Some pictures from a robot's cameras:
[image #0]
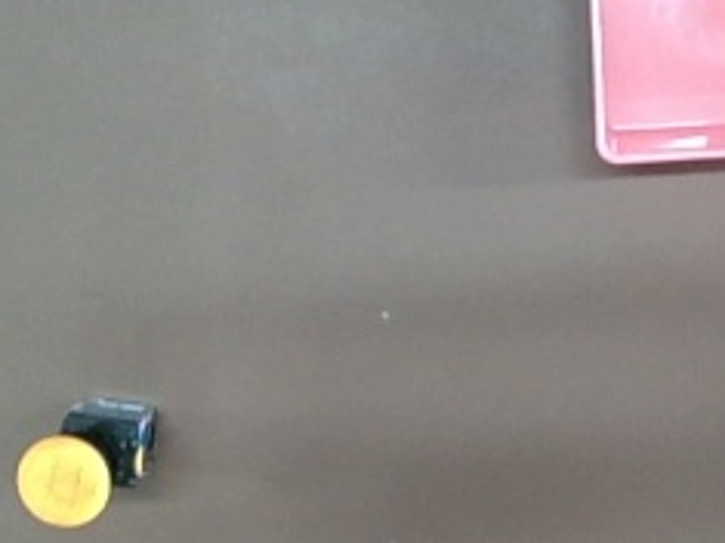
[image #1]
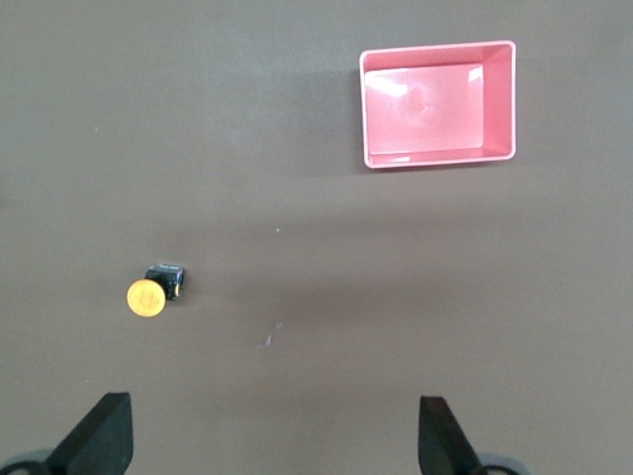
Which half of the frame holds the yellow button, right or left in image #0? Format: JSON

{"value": "left"}

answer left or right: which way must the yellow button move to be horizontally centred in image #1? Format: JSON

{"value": "right"}

